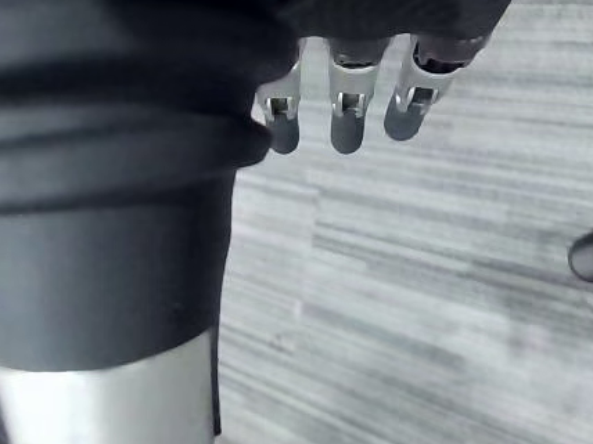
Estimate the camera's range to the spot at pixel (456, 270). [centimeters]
58.6 cm

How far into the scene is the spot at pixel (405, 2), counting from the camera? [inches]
3.3 in

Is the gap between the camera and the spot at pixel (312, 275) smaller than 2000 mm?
yes

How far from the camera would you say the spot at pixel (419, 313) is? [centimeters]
61.0 cm

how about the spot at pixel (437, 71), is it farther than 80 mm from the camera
yes

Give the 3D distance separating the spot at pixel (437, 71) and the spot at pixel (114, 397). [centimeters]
13.0 cm

